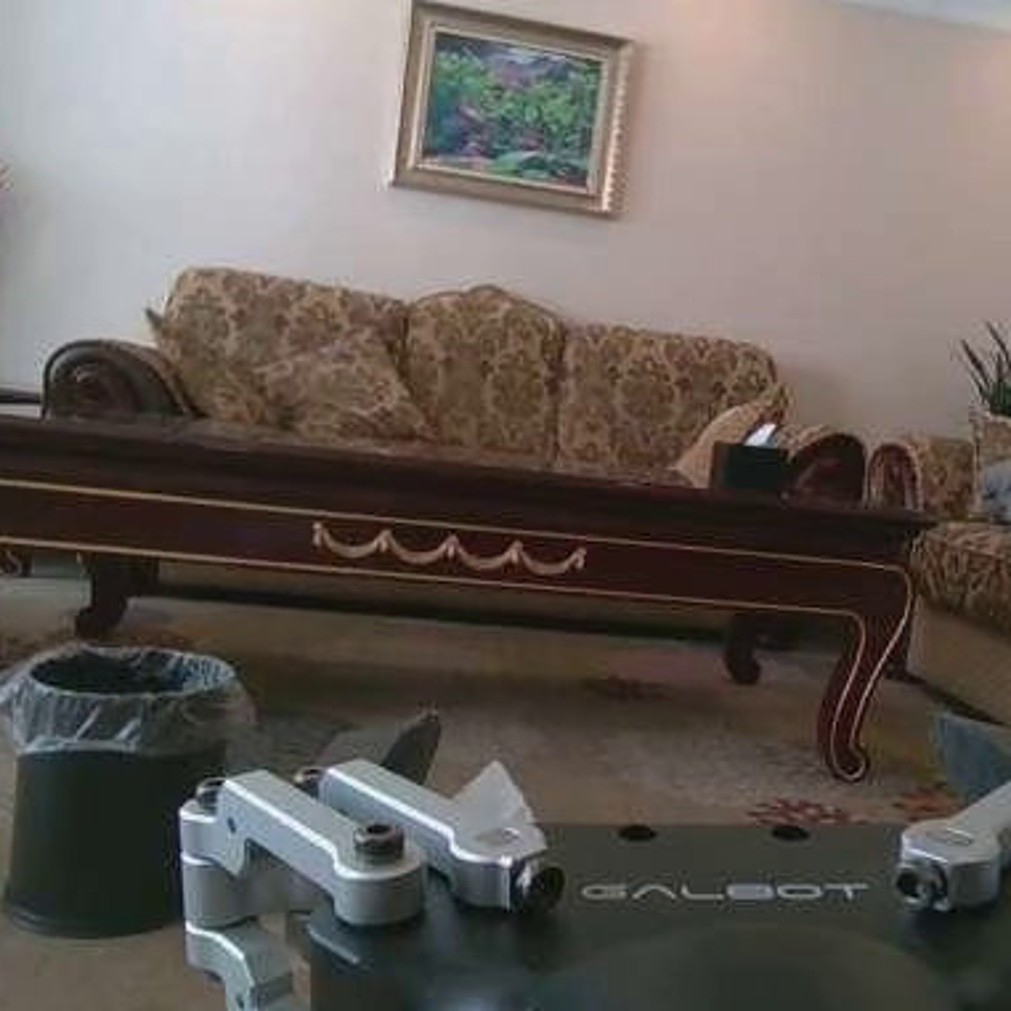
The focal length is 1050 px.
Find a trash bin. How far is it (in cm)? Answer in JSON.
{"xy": [115, 728], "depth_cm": 108.4}
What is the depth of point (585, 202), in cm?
380.3
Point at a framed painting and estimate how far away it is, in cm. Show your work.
Location: (510, 102)
Endpoints: (405, 92), (623, 124)
Size in the image = √((623 − 405)² + (124 − 92)²) = 220 px
True size ≈ 78.1 cm
Depth = focal length × true size / size in the image = 1050 × 78.1 / 220 = 372.8 cm
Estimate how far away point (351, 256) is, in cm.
368.7
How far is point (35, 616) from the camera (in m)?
2.42
